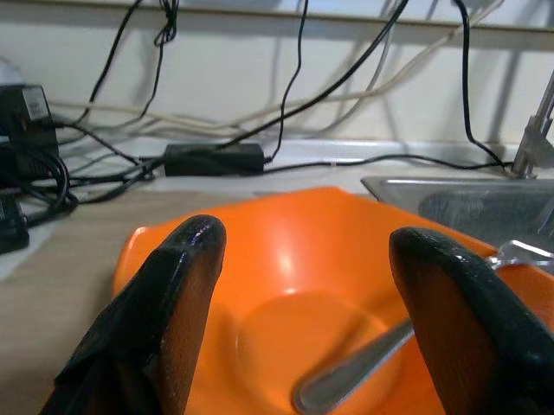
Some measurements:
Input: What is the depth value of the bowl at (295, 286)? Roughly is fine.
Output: approximately 242 mm
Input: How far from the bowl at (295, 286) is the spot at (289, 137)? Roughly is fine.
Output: approximately 341 mm
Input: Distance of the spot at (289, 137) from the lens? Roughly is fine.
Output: approximately 541 mm
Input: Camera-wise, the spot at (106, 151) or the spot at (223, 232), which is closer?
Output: the spot at (223, 232)
